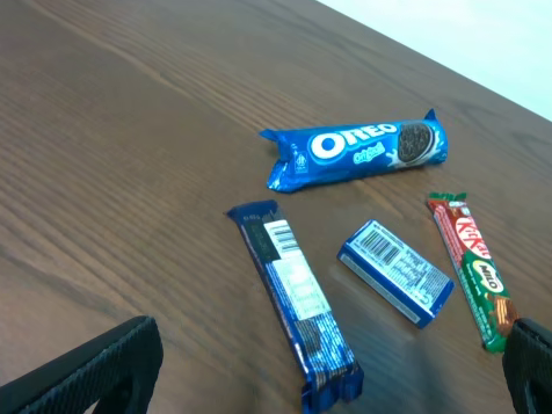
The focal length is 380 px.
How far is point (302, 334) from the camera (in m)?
0.21
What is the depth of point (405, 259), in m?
0.27
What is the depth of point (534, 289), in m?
0.32
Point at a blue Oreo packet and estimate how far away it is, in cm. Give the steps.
Pixel: (335, 153)
Endpoints: (353, 124), (359, 176)
Apparent size = √((359 - 353)² + (176 - 124)²) = 52 px
Actual size ≈ 4.3 cm
Distance = focal length × actual size / apparent size = 380 × 4.3 / 52 = 31.4 cm
